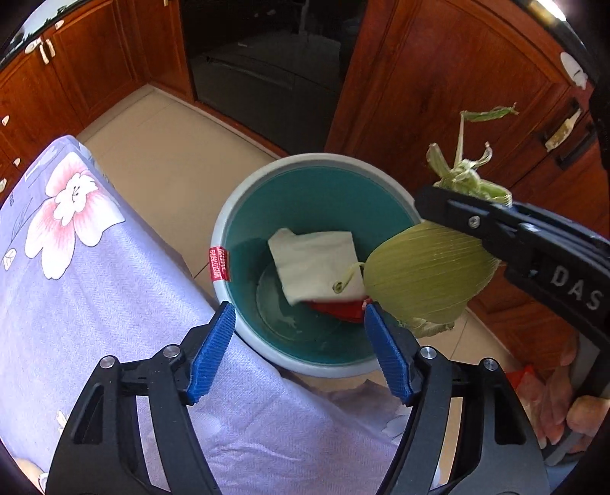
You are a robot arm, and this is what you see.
**Compute the depth difference, the spot at pixel x=142, y=147 minus the bin located at x=229, y=236. (Unit: centimeters)**
53.0

**Is the spot at pixel x=344, y=387 more remote from the camera than the spot at pixel x=114, y=347? Write 1 for yes and 0 for no.**
1

**Check: the spot at pixel x=177, y=217 nearer than 100 centimeters to camera? Write 1 for yes and 0 for no.**
1

**The spot at pixel x=216, y=412 is how far from the camera? (Unit: centimeters)**
10.9

**is the spot at pixel x=339, y=441 closer than 5 centimeters to the camera
Write 1 for yes and 0 for no.**
0

**Where along the depth axis is the spot at pixel x=410, y=369, counting from the camera? (Unit: centimeters)**
6.5

**What distance separates the bin located at x=229, y=236 from the spot at pixel x=410, y=369? (Unit: centimeters)**
19.7

